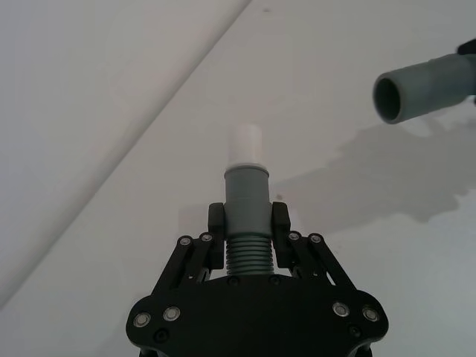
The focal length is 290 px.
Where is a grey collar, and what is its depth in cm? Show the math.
Pixel: (247, 188)
Endpoints: (226, 219), (271, 218)
Apparent size = sqrt((271 - 226)^2 + (219 - 218)^2) = 45 px
Real size: about 2.2 cm
Depth = focal length * real size / apparent size = 290 * 2.2 / 45 = 14.2 cm
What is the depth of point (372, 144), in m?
0.283
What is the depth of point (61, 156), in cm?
27.2
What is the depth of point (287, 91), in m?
0.333
